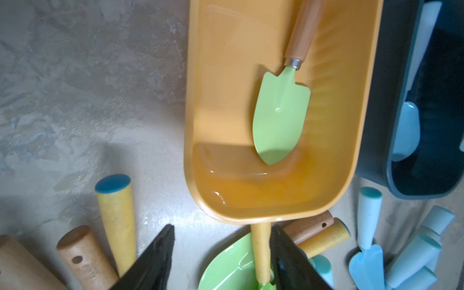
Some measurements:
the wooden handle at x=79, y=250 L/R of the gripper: Left
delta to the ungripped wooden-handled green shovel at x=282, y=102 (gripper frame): 63 millimeters right; 43 millimeters up; 120 millimeters forward
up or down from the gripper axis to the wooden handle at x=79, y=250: Down
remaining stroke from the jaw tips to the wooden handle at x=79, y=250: 18 millimeters
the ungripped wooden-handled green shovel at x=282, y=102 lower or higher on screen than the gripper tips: Higher
